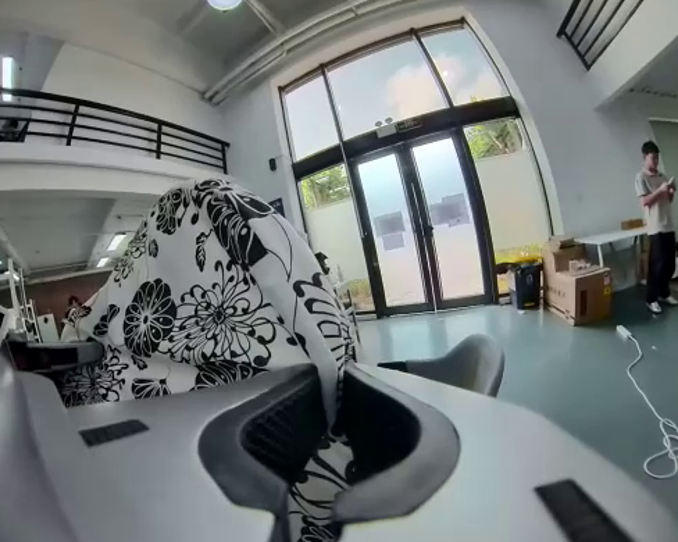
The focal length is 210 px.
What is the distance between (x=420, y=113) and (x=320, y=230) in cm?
225.0

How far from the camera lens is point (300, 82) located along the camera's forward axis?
2847mm

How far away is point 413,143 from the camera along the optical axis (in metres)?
2.480

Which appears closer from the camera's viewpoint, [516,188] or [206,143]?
[516,188]

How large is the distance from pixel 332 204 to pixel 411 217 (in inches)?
46.46

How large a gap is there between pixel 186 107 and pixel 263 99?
4.384 ft

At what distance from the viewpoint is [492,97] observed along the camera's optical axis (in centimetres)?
192.7

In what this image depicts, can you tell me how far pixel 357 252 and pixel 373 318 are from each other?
0.989m

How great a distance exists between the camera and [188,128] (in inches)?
98.52

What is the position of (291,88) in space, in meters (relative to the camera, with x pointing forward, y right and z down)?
(2.932, -0.859, -3.232)

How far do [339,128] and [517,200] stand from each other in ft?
8.819

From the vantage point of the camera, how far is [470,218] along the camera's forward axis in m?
2.390

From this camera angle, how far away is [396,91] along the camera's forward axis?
2389mm

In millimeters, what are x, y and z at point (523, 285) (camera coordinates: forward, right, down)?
(1968, 2122, 191)

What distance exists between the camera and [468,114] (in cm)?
208.7

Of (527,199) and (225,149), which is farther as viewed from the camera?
(225,149)

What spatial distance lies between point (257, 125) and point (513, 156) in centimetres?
390.7

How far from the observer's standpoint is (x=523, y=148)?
1932mm

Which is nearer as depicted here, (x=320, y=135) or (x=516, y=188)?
(x=516, y=188)

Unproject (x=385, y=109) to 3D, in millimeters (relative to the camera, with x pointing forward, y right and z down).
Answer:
(2504, 671, -2321)

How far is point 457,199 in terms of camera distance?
2407 millimetres
